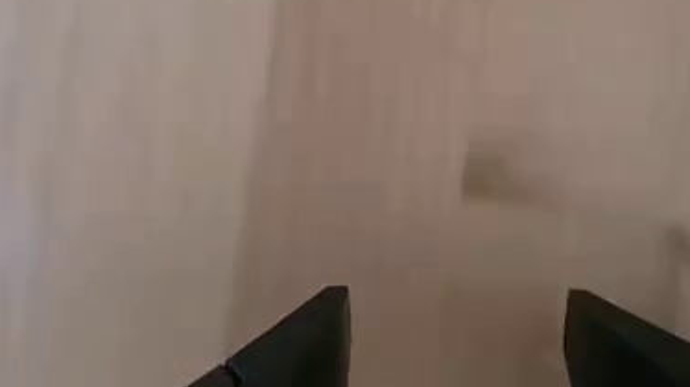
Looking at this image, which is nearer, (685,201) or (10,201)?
(685,201)

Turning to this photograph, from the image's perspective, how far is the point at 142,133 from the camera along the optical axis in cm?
13.9

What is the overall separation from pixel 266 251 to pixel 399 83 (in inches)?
1.81

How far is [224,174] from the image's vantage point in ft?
0.44

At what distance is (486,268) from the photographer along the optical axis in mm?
121

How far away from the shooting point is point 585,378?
0.297 ft

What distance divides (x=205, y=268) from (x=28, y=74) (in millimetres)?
62

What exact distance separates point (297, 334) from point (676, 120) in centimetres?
8.9

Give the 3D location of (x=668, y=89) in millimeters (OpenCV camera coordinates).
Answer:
(67, -22, 118)

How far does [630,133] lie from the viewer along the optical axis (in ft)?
0.39

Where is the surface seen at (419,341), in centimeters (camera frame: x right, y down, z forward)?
(1.6, 3.1, 12.3)

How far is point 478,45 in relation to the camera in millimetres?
126

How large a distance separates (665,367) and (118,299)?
0.11m

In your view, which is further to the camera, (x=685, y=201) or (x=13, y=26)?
(x=13, y=26)

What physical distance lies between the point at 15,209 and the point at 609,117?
0.436 ft

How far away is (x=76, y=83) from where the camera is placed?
0.14 m

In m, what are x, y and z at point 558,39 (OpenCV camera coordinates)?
(0.045, -0.033, 0.123)

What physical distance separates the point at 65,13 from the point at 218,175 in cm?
5.4

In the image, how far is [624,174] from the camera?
11.8 cm

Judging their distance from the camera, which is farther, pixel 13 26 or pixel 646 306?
pixel 13 26

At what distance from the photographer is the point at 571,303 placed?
100 millimetres
